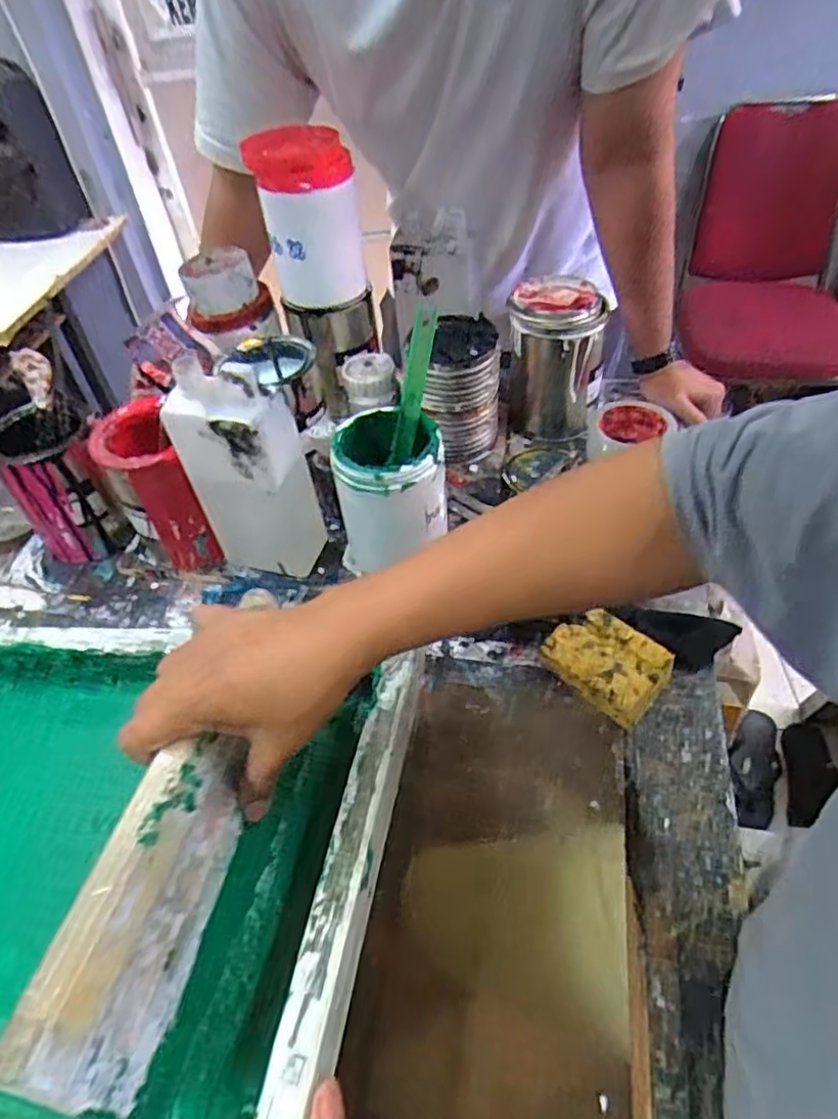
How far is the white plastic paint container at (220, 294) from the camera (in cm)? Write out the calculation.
Edge pixels: (185, 293), (270, 293)
Physical size ≈ 9.9 cm
Apparent size = 270 - 185 = 85 px
Focal length ≈ 650 px
Depth = focal length * physical size / apparent size = 650 * 9.9 / 85 = 75.7 cm
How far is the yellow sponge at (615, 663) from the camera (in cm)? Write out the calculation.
Edge pixels: (557, 625), (654, 702)
Physical size ≈ 10.6 cm
Apparent size = sqrt((654 - 557)^2 + (702 - 625)^2) = 124 px
Depth = focal length * physical size / apparent size = 650 * 10.6 / 124 = 55.6 cm
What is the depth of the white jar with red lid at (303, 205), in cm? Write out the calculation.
Edge pixels: (286, 125), (338, 308)
Physical size ≈ 20.4 cm
Apparent size = sqrt((338 - 286)^2 + (308 - 125)^2) = 190 px
Depth = focal length * physical size / apparent size = 650 * 20.4 / 190 = 69.8 cm
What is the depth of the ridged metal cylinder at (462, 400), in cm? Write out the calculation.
Edge pixels: (463, 315), (459, 464)
Physical size ≈ 16.8 cm
Apparent size = sqrt((463 - 459)^2 + (464 - 315)^2) = 149 px
Depth = focal length * physical size / apparent size = 650 * 16.8 / 149 = 73.3 cm
